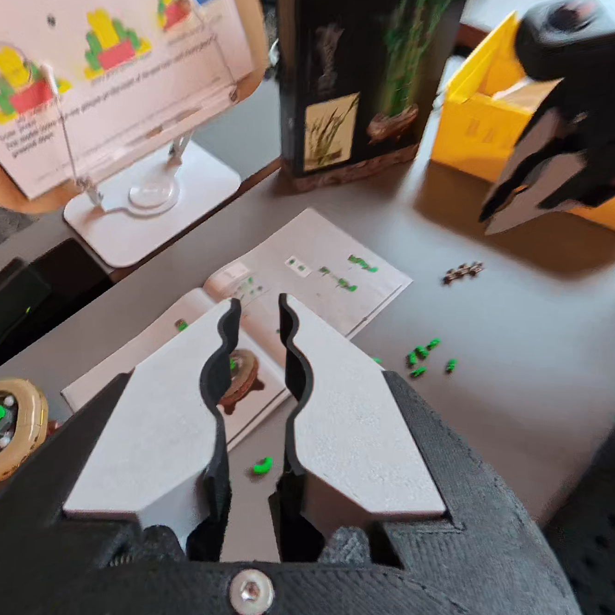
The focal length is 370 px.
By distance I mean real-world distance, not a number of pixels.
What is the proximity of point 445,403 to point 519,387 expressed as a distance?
79 millimetres

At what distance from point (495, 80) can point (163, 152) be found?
527 millimetres

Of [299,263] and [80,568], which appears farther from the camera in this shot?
[299,263]

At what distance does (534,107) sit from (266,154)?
362 mm

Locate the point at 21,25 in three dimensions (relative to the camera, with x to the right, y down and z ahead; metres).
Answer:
(-0.231, -0.226, 0.290)

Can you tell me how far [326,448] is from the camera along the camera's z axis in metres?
0.07

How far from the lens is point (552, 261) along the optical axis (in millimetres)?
495

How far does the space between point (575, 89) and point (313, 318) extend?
1.037ft

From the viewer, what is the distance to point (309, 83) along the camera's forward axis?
0.43 meters

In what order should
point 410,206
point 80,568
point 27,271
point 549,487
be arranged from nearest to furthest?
point 80,568
point 549,487
point 27,271
point 410,206

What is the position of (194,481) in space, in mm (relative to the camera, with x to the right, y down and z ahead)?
(-21, 33, 65)

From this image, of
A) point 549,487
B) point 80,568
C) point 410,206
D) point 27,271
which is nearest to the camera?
point 80,568

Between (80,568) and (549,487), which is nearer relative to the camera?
(80,568)

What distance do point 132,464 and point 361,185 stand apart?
0.54 m

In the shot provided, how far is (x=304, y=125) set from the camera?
0.47m

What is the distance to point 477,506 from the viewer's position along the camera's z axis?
6.6cm

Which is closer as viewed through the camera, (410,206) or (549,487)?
(549,487)

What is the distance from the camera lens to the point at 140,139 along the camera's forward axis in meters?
0.38

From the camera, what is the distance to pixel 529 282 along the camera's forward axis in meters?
0.48

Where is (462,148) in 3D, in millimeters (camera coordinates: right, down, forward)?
(201, -208, 547)

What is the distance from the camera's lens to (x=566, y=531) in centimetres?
32.4

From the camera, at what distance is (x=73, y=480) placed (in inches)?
2.43

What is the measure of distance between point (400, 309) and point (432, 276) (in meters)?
0.06
